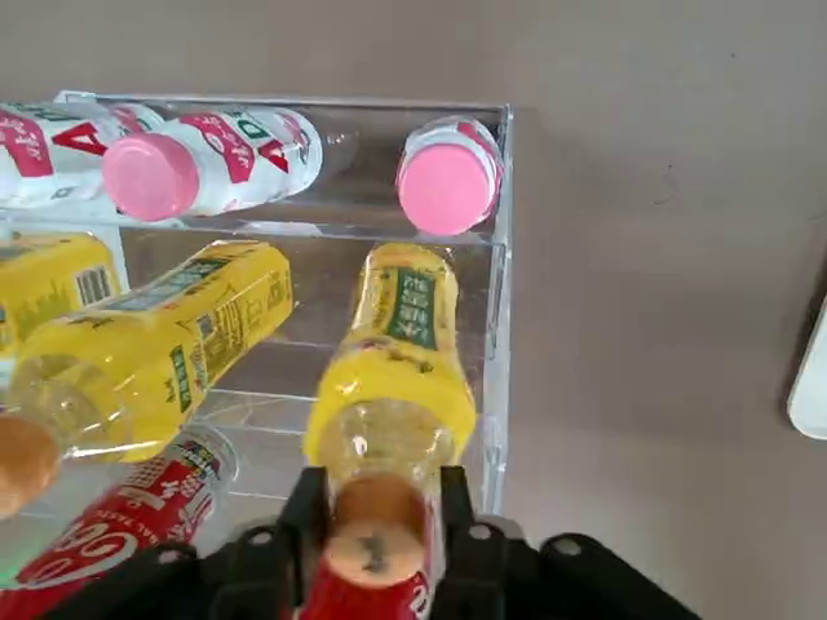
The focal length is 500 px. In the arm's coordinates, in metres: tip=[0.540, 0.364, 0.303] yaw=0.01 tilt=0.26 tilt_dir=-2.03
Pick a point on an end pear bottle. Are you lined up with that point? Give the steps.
End pear bottle: pixel (394, 375)
Going straight down, the gripper lands at: (387, 487)
Error right in the picture ≈ -0.002 m
Error up in the picture ≈ 0.024 m
Picture right, in the arm's axes = (cos(yaw), sin(yaw)) = (cos(0.01), sin(0.01)) = (1.000, 0.010)
Picture up, in the arm's axes = (-sin(yaw), cos(yaw)) = (-0.010, 1.000)
Move = error right · picture right + error up · picture up = -0.002 · (1.000, 0.010) + 0.024 · (-0.010, 1.000) = (-0.002, 0.024) m
Target = tip + move = (0.540, 0.364) + (-0.002, 0.024) = (0.538, 0.388) m
Length of the move = √((-0.002)² + 0.024²) = 0.024 m
Lined up (within 0.02 m)? 0.024 ≥ 0.02, so no
